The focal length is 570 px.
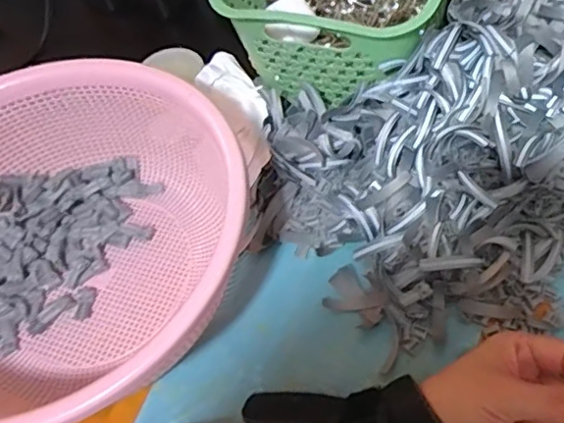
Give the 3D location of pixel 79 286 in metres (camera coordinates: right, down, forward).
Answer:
(-0.154, 0.059, 0.487)

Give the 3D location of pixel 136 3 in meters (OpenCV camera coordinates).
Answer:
(-0.151, -0.225, 0.656)

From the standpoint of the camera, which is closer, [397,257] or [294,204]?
[397,257]

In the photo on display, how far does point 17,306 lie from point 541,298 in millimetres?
404

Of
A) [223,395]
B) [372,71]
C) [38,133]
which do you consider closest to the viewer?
[223,395]

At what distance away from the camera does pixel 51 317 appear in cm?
47.3

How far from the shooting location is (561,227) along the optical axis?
42.2 cm

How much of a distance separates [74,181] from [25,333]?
136 millimetres

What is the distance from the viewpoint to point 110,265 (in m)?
0.49

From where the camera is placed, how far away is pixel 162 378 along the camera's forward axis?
0.43m

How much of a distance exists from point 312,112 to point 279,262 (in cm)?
13.4

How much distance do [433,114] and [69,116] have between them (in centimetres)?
30.5

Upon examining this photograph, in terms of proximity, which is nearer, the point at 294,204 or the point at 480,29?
the point at 480,29

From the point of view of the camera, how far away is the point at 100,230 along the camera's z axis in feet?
1.68

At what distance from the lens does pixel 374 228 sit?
46.1cm

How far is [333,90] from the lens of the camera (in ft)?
1.67

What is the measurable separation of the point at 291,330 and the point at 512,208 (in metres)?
0.19

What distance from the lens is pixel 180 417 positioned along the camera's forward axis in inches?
16.44

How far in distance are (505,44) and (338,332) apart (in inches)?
10.17

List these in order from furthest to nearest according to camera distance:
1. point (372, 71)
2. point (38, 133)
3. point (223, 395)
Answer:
point (38, 133) → point (372, 71) → point (223, 395)

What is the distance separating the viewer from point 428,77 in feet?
1.49

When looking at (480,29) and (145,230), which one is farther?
(145,230)

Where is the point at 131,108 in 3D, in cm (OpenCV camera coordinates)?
(-12.4, -8.8, 52.1)
